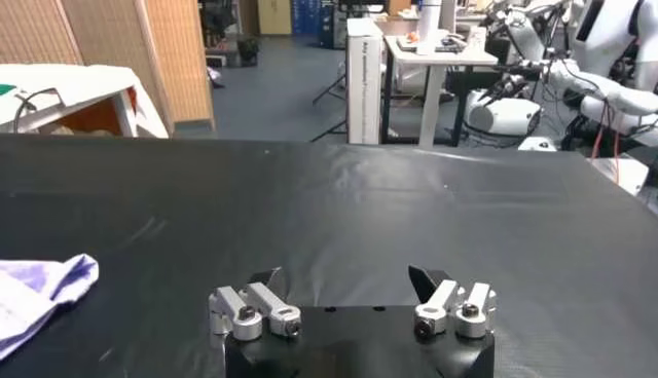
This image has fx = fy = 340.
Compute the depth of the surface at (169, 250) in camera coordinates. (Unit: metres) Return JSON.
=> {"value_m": 0.363}
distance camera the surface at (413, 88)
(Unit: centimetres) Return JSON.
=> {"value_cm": 329.7}
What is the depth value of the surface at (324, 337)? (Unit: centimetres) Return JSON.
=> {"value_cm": 14.6}
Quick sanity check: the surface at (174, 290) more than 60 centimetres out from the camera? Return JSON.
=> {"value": false}
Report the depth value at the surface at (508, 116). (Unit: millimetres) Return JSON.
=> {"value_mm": 2478}
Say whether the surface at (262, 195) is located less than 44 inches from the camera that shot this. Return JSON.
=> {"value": true}
